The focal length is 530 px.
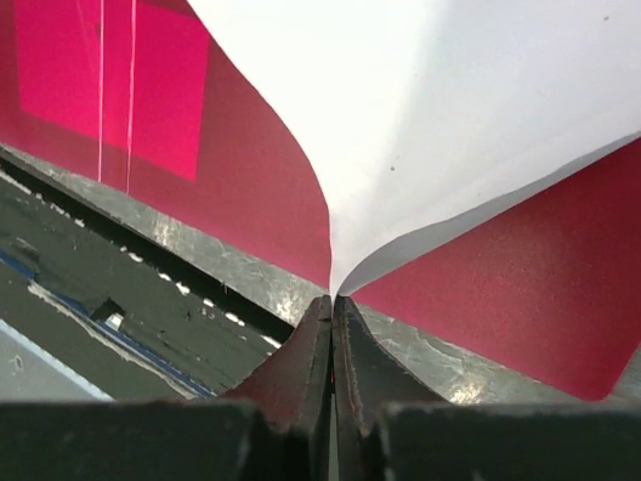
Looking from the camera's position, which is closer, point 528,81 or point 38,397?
point 528,81

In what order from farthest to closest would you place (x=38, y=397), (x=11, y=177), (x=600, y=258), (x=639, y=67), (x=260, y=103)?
(x=38, y=397) → (x=11, y=177) → (x=260, y=103) → (x=600, y=258) → (x=639, y=67)

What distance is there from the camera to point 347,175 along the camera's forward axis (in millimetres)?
210

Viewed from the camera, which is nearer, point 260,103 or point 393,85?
point 393,85

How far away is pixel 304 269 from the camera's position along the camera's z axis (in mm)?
238

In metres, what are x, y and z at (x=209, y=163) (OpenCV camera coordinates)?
(-0.050, -0.035, 0.241)

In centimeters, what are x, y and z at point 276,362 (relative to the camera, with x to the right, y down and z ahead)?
(-0.8, 2.2, 9.3)

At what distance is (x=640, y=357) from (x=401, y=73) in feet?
0.44

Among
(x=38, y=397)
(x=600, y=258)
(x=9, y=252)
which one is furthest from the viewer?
(x=38, y=397)

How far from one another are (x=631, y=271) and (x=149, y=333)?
24.6 centimetres

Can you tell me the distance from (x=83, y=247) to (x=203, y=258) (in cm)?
8.6

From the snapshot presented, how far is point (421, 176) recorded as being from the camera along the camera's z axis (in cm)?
19.4

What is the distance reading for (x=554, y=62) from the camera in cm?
16.3

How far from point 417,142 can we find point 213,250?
0.12 metres

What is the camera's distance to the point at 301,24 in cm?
19.8

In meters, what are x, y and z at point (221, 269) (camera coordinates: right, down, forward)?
(-0.049, 0.014, 0.263)

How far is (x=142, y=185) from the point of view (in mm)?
265

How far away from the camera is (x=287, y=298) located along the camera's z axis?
0.822ft

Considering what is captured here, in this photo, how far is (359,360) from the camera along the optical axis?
0.09 m

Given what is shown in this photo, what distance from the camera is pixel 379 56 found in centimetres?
18.8

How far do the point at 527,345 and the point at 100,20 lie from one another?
23.2cm

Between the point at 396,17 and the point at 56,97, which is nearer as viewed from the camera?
the point at 396,17
